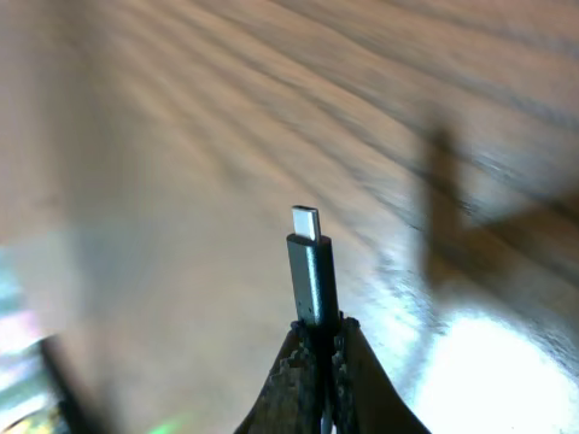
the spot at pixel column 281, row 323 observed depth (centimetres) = 15.6
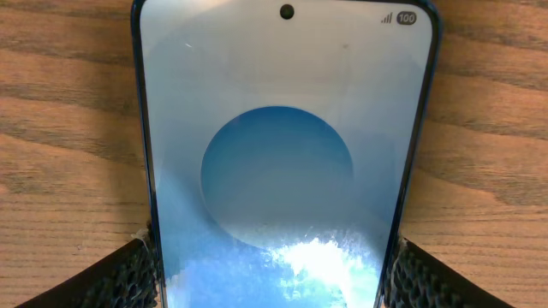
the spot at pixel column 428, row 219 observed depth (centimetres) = 9.4
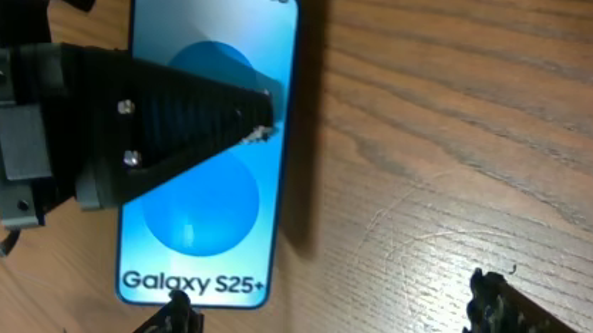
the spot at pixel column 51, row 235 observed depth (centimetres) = 43.8
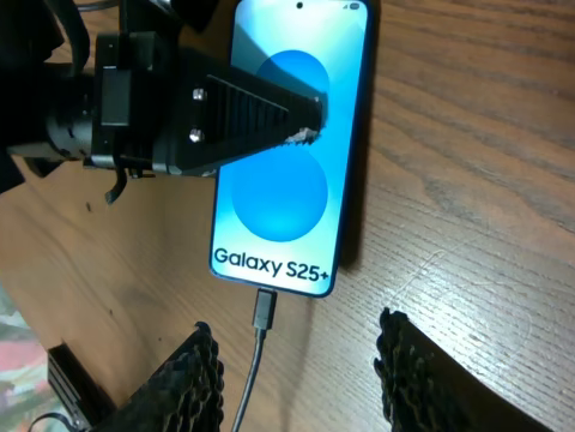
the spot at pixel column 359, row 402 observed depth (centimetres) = 23.6
